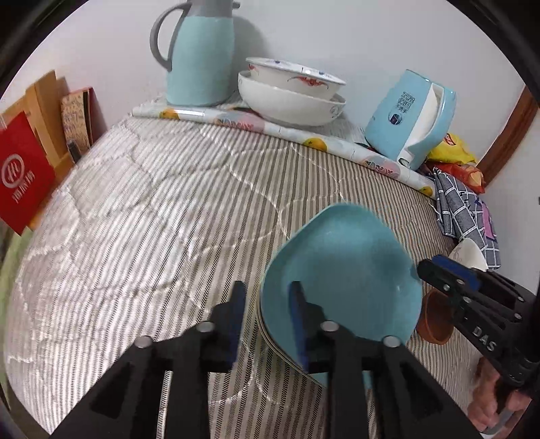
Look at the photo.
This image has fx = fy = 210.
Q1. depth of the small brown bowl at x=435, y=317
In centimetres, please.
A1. 16.5 centimetres

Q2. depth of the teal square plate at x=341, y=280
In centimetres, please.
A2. 16.1 centimetres

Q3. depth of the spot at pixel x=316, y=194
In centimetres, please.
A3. 25.8 centimetres

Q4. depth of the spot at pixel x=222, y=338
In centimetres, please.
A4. 6.8 centimetres

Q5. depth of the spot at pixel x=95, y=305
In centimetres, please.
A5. 13.7 centimetres

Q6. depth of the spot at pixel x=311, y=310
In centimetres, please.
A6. 9.0 centimetres

